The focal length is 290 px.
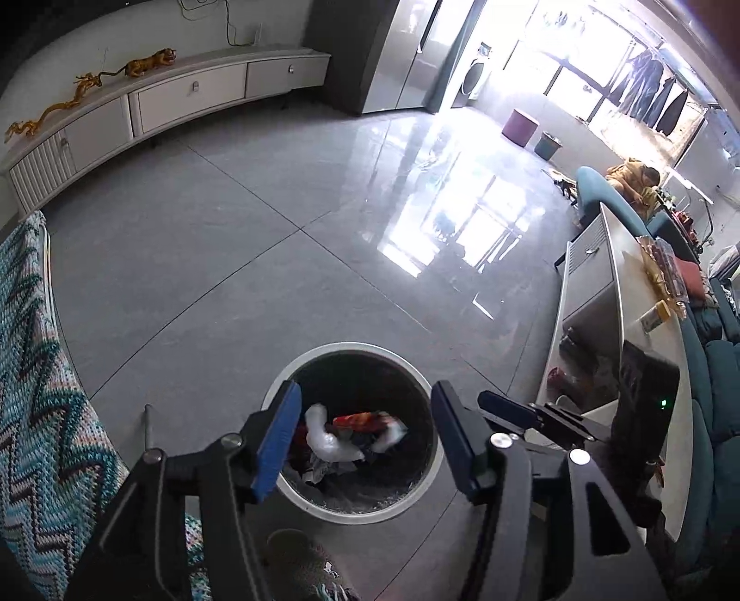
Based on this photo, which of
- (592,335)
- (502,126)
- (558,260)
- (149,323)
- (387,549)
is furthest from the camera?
(502,126)

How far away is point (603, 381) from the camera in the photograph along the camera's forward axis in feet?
2.019

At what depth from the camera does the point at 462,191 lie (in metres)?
1.292

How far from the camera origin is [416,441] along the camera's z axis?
416 millimetres

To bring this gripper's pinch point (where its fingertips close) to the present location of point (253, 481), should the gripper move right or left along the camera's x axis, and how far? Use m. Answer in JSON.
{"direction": "left", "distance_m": 0.032}

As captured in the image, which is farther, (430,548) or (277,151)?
(277,151)

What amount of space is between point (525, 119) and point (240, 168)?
2797 millimetres

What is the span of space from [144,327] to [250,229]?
1.425ft

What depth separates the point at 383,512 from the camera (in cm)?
28.8

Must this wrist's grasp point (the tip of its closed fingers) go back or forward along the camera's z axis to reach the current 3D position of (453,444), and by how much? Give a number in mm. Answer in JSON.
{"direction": "back", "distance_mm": 44}

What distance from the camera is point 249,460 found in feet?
0.240

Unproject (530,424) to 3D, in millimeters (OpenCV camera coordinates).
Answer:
(130, 89, 185)

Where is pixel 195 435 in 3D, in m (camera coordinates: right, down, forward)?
(-0.363, 0.265, 0.486)

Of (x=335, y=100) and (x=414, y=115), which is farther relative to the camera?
(x=414, y=115)

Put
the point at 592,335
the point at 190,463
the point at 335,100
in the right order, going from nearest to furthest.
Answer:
1. the point at 190,463
2. the point at 592,335
3. the point at 335,100

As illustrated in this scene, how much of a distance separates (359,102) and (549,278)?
1.447 m

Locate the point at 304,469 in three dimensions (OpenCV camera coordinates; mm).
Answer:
(-104, 265, 419)

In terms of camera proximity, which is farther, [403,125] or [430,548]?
[403,125]

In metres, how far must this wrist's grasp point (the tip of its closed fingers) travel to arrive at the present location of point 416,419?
0.323

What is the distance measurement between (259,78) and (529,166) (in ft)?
7.580

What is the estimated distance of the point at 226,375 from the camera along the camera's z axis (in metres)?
0.575

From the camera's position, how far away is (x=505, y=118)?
261.9 centimetres

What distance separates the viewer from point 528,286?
1049mm

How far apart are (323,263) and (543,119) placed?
3.476 metres

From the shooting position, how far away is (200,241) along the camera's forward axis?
0.731 m

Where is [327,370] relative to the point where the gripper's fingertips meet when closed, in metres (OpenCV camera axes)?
(-0.057, 0.052, 0.281)

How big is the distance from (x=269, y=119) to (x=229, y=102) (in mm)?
261
